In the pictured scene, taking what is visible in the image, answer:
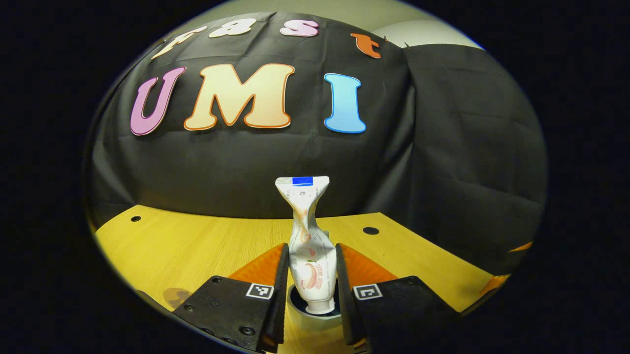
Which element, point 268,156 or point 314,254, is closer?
point 314,254

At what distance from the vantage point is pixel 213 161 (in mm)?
426

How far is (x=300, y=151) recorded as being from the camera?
508 mm

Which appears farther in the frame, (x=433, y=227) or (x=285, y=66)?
(x=433, y=227)

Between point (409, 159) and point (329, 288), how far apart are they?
2.469ft

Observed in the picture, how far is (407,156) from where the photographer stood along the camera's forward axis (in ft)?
2.17

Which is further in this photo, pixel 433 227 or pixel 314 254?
pixel 433 227

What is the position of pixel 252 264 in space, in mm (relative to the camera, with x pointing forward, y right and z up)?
(96, -46, -71)

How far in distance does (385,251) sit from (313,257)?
1.041 feet

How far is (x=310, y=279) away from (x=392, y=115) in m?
0.73

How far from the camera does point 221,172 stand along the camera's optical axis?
442 mm

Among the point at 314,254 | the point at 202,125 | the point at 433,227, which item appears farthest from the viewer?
the point at 433,227

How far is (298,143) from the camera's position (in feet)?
1.64

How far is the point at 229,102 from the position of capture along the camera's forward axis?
39.5 centimetres

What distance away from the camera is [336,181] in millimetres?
569

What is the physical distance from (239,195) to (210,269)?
0.979 feet

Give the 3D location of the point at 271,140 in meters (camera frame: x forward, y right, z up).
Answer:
(0.472, -0.138, 0.145)

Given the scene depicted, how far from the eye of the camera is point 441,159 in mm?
512

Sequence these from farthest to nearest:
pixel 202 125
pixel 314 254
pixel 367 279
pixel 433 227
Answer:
pixel 433 227
pixel 202 125
pixel 314 254
pixel 367 279

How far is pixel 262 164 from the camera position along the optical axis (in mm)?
477

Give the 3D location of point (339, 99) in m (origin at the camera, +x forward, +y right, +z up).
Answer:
(0.510, 0.091, 0.345)

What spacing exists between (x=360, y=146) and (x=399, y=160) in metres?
0.24

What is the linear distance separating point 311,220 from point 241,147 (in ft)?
1.40
